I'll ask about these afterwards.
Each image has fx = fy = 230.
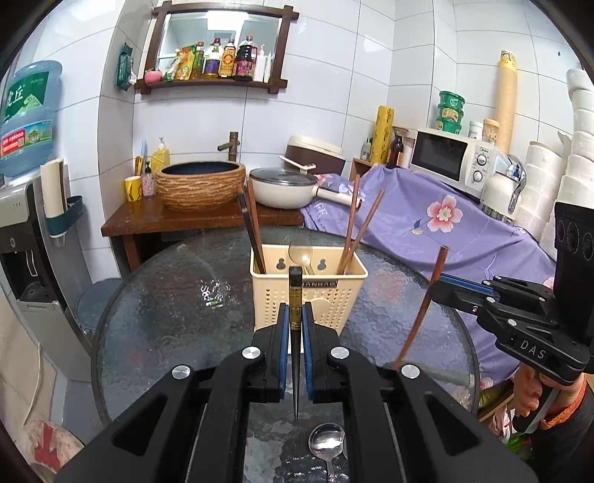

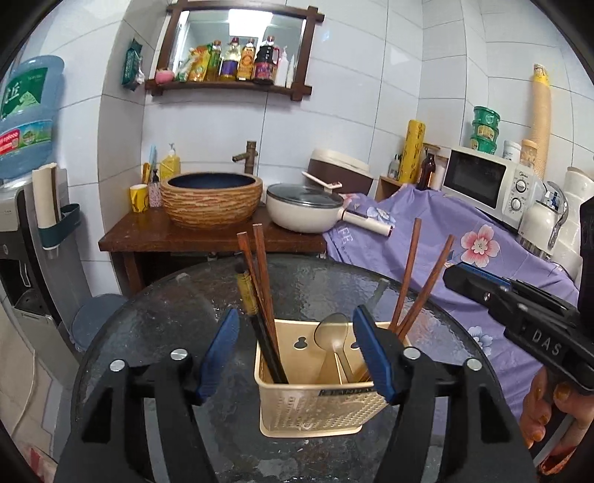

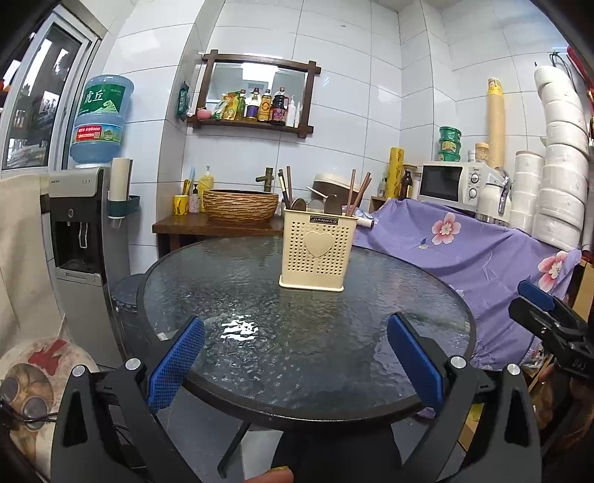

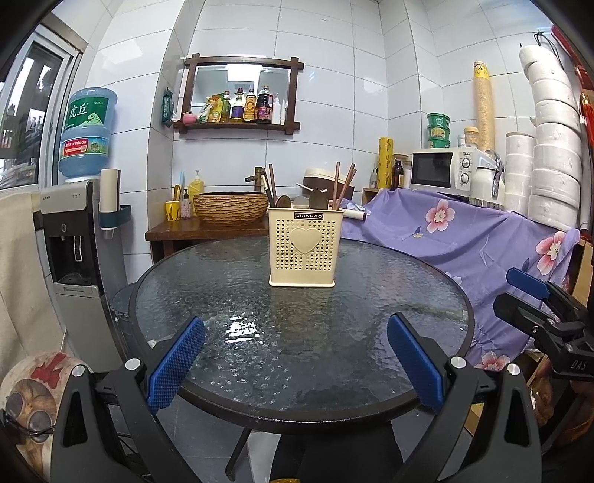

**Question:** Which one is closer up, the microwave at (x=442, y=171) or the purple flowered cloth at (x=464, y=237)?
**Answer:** the purple flowered cloth

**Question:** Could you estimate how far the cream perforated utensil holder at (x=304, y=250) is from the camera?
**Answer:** approx. 43.4 centimeters

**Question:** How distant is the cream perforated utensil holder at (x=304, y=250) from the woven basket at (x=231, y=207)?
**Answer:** approx. 62.8 centimeters

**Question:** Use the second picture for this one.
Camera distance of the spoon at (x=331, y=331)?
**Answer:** approx. 19.5 centimeters

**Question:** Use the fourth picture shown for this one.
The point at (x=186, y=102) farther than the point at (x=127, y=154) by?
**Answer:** approx. 30.0 centimeters

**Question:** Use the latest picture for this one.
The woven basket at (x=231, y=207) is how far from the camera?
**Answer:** approx. 95.3 centimeters

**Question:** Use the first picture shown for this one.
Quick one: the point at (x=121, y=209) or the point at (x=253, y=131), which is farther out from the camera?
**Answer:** the point at (x=253, y=131)

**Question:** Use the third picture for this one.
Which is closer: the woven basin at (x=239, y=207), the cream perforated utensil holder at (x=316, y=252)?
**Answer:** the cream perforated utensil holder

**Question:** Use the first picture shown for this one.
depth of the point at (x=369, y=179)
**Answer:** approx. 112.2 centimeters

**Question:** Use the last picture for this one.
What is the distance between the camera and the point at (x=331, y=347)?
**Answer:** approx. 28.2 centimeters

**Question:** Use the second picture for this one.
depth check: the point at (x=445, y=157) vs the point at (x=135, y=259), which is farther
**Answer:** the point at (x=445, y=157)

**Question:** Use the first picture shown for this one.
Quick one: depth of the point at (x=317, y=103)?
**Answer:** approx. 109.1 centimeters

